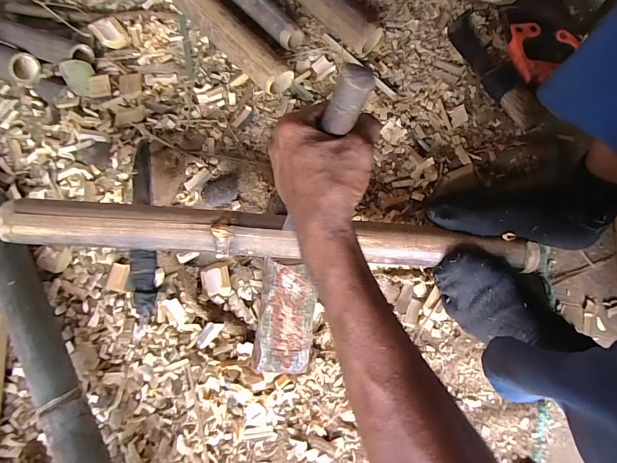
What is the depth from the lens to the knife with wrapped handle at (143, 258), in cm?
52.2
